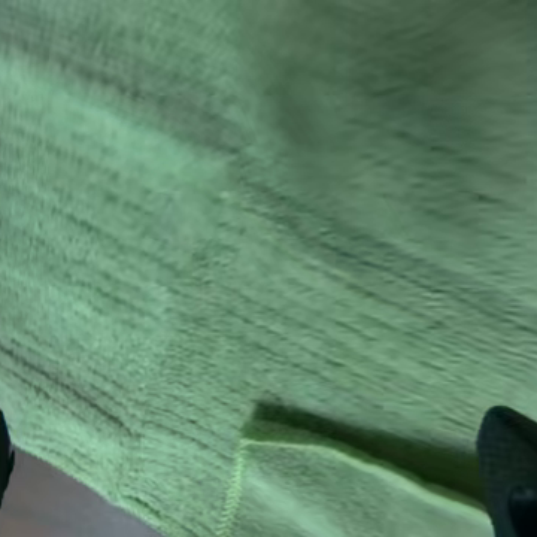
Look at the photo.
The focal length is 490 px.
To grasp the cloth at 337,211, the jaws have to slide right.
Moving straight along its axis, the tool tip reaches the level of the cloth at 337,211 after 6.3 cm.
